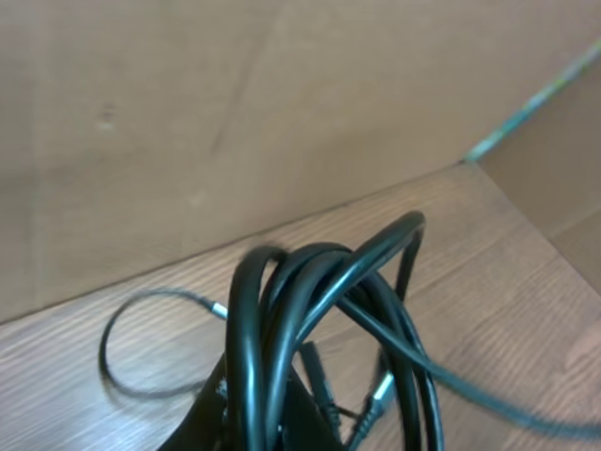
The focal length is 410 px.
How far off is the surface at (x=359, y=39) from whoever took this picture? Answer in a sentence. Measured from the camera, the surface at (x=359, y=39) is 0.321 metres away.
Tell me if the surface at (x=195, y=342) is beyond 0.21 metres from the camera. yes
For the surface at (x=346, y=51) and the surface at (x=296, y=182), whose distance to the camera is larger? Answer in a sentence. In this photo, of the surface at (x=346, y=51) and the surface at (x=296, y=182), the more distant one is the surface at (x=296, y=182).
